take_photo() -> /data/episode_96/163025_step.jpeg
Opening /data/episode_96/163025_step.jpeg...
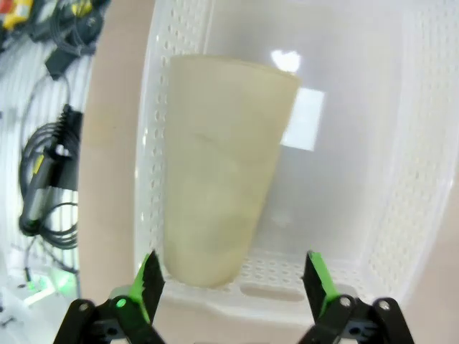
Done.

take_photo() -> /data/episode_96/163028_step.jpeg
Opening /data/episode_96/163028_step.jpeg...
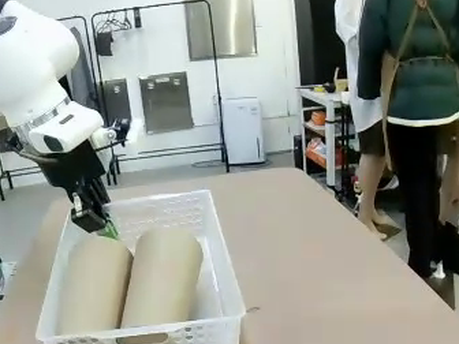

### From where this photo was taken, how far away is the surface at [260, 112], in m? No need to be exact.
about 4.11 metres

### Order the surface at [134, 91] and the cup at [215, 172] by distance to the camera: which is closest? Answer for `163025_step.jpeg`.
the cup at [215, 172]

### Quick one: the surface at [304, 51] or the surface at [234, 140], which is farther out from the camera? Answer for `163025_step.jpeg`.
the surface at [304, 51]

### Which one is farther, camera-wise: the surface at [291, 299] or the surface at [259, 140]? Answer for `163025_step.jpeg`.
the surface at [291, 299]

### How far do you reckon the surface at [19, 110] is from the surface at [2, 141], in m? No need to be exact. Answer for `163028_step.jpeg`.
about 3.72 metres

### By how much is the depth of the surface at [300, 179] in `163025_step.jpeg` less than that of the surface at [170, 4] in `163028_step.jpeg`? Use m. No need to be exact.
3.71 metres

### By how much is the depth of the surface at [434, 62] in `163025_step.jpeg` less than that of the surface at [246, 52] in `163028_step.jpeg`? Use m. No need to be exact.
3.94 metres

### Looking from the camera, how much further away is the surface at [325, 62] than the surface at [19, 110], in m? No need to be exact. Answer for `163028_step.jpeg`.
about 3.67 metres

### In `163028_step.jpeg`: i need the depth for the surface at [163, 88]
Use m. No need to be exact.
about 4.09 metres

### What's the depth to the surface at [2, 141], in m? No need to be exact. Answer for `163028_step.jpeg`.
about 3.90 metres

